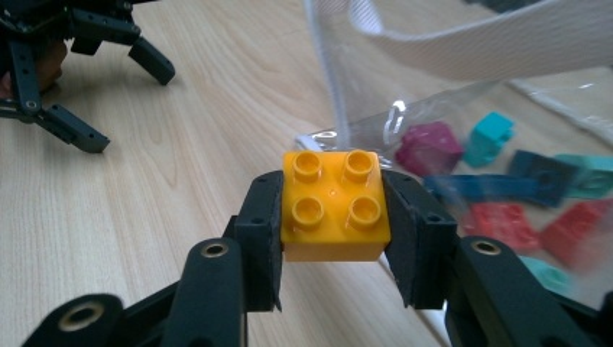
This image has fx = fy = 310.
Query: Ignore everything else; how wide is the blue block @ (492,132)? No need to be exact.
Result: Approximately 1 in
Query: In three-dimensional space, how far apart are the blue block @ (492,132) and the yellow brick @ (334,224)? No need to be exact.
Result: Approximately 8 in
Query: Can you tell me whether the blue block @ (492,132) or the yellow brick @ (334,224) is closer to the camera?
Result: The yellow brick
